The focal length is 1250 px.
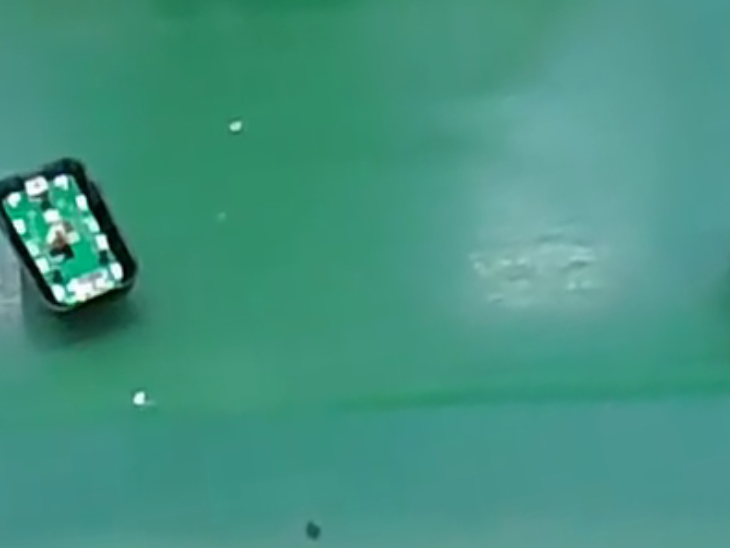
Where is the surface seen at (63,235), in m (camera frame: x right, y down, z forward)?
(-0.126, -0.016, 0.515)

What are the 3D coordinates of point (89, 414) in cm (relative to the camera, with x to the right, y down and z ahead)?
(-10.5, 5.3, 47.6)

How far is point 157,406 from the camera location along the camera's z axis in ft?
1.567

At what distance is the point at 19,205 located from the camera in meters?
0.517

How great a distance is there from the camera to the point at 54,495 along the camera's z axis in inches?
17.49

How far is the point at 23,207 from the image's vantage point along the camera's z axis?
517mm

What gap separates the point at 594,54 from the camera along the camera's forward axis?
861 millimetres

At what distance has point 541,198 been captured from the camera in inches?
33.80

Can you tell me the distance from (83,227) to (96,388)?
73 mm

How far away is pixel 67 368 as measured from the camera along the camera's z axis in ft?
1.632

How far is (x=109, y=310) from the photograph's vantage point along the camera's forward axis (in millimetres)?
520

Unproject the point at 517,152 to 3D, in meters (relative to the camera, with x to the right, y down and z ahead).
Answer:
(0.101, -0.081, 0.840)

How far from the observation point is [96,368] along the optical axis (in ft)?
1.630
